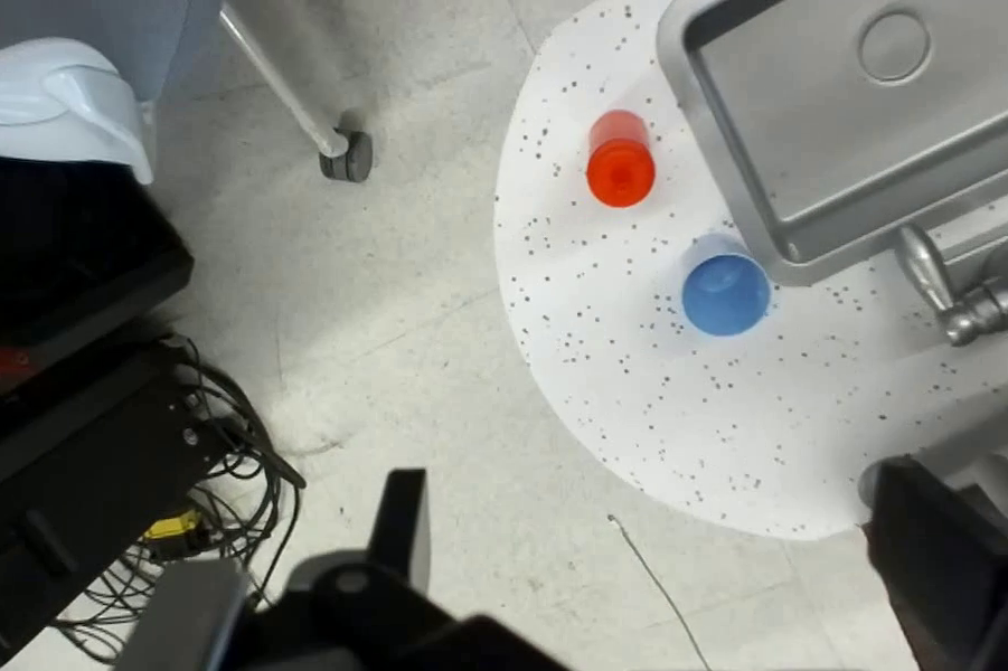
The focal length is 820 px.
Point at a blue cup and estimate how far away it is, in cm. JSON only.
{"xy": [725, 286], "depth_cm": 43.4}
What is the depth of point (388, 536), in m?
0.128
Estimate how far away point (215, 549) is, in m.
1.405
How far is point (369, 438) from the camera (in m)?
1.268
